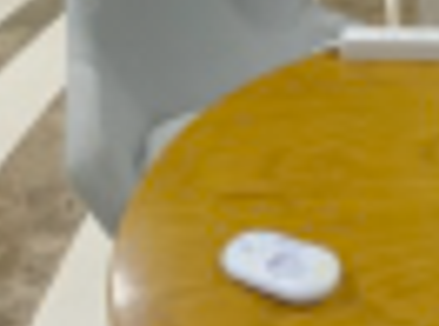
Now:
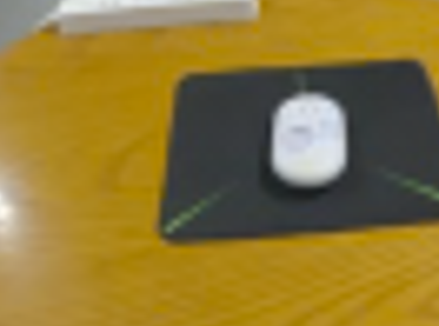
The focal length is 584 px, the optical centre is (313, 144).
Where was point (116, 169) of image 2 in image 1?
[430, 148]
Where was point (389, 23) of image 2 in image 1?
out of view
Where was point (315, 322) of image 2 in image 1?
out of view
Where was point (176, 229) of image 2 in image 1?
out of view
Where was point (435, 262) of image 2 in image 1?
out of view
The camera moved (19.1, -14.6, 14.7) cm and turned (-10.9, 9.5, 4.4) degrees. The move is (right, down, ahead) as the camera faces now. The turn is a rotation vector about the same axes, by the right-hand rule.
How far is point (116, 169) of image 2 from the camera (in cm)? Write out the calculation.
Same point in image 1: (430, 148)
Lens distortion: too large to triangulate
Depth ≈ 49.2 cm
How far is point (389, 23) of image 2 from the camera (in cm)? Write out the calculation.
Same point in image 1: out of view, so can't triangulate
Depth ≈ 64.0 cm
